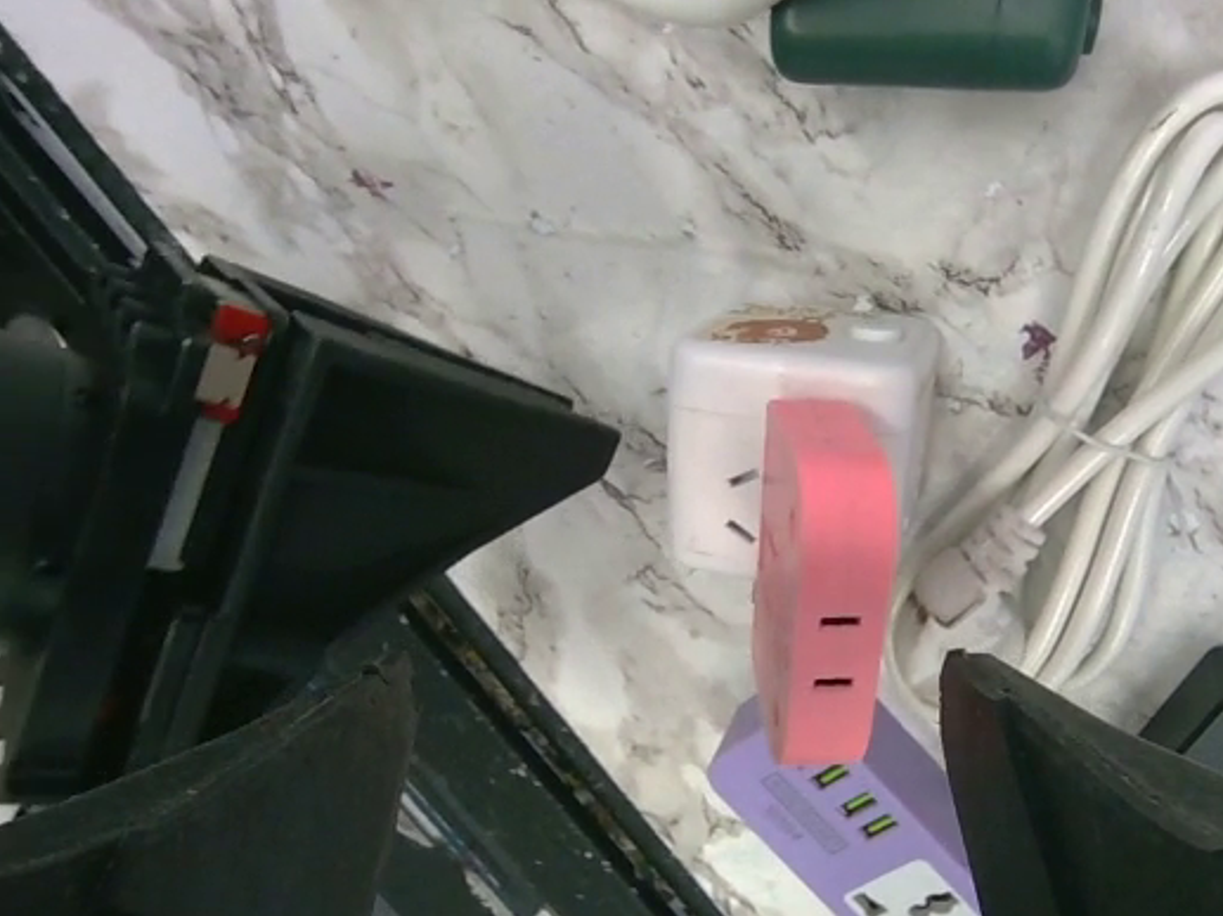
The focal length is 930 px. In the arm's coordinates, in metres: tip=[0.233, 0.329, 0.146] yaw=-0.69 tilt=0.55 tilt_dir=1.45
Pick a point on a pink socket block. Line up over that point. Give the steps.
Pink socket block: pixel (831, 521)
Going straight down, the gripper lands at: (762, 563)
Offset right in the picture ≈ 0.018 m
Offset up in the picture ≈ 0.019 m
Picture right, in the arm's axes = (cos(yaw), sin(yaw)) = (cos(-0.69), sin(-0.69)) = (0.771, -0.637)
Picture up, in the arm's axes = (-sin(yaw), cos(yaw)) = (0.637, 0.771)
Move = offset right × picture right + offset up × picture up = 0.018 × (0.771, -0.637) + 0.019 × (0.637, 0.771) = (0.026, 0.003) m
Target = tip + move = (0.233, 0.329) + (0.026, 0.003) = (0.259, 0.332) m
Distance to move = √(0.026² + 0.003²) = 0.026 m
Lined up to begin with (within 0.02 m)? 0.026 ≥ 0.02, so no
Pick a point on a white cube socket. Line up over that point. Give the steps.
White cube socket: pixel (762, 356)
Going straight down, the gripper lands at: (762, 563)
Offset right in the picture ≈ -0.009 m
Offset up in the picture ≈ 0.035 m
Picture right, in the arm's axes = (cos(yaw), sin(yaw)) = (cos(-0.69), sin(-0.69)) = (0.771, -0.637)
Picture up, in the arm's axes = (-sin(yaw), cos(yaw)) = (0.637, 0.771)
Move = offset right × picture right + offset up × picture up = -0.009 × (0.771, -0.637) + 0.035 × (0.637, 0.771) = (0.015, 0.033) m
Target = tip + move = (0.233, 0.329) + (0.015, 0.033) = (0.248, 0.362) m
Distance to move = √(0.015² + 0.033²) = 0.036 m
Lined up to begin with (within 0.02 m)? 0.036 ≥ 0.02, so no
